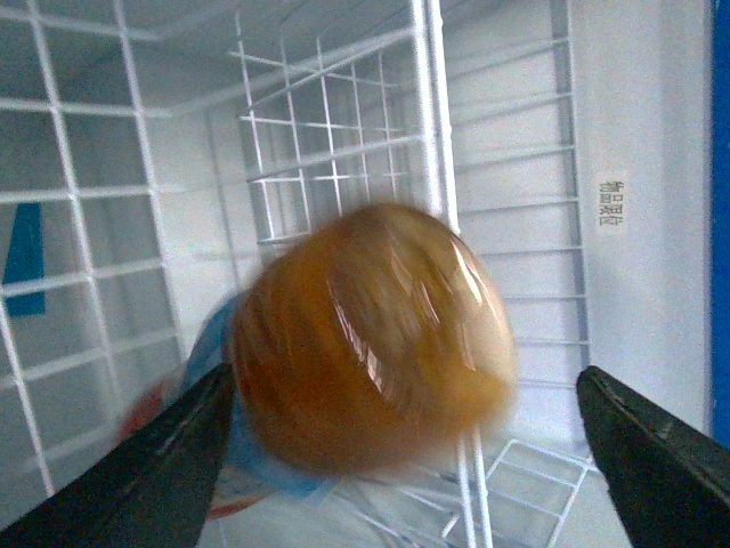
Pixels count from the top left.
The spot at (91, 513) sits 6 cm from the camera.
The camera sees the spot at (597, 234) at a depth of 35 cm.
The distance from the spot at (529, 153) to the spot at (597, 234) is 8 cm.
